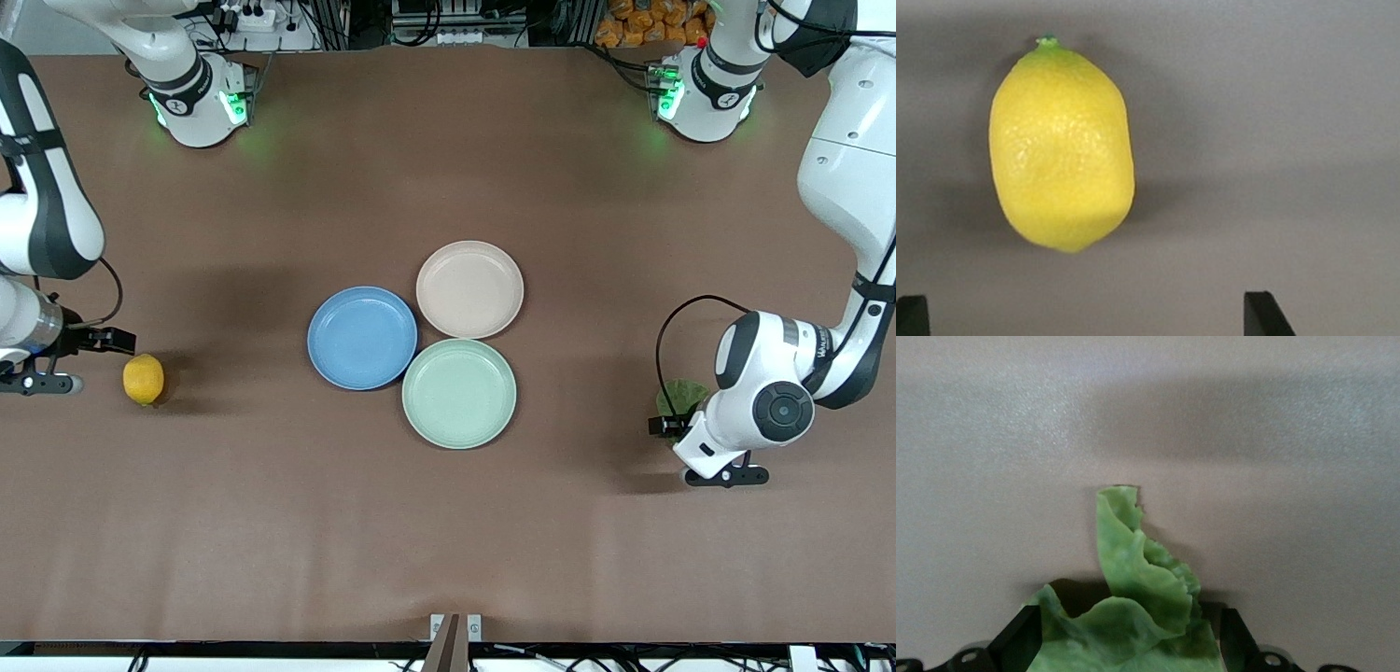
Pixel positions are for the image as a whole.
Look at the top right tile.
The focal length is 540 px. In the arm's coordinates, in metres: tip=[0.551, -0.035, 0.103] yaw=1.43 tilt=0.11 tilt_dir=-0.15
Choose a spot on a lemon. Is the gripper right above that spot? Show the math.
Lemon: pixel (1061, 147)
Where the gripper would land: (1095, 223)
Offset right in the picture ≈ -0.012 m
Offset up in the picture ≈ 0.034 m
Picture right, in the arm's axes = (cos(yaw), sin(yaw)) = (cos(1.43), sin(1.43)) = (0.140, 0.990)
Picture up, in the arm's axes = (-sin(yaw), cos(yaw)) = (-0.990, 0.140)
Move = offset right × picture right + offset up × picture up = -0.012 × (0.140, 0.990) + 0.034 × (-0.990, 0.140) = (-0.035, -0.007) m
New position = tip + move = (0.551, -0.035) + (-0.035, -0.007) = (0.516, -0.042) m
Length of the move = √((-0.035)² + (-0.007)²) = 0.036 m
Lined up (within 0.02 m)? 0.036 ≥ 0.02, so no
